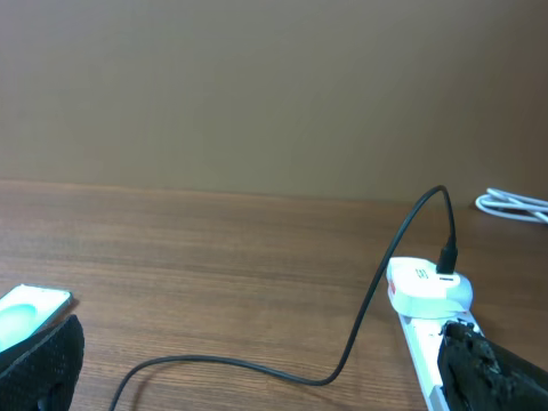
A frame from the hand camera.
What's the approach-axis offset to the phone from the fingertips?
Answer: 216 mm.
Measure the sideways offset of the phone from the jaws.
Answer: 230 mm left.
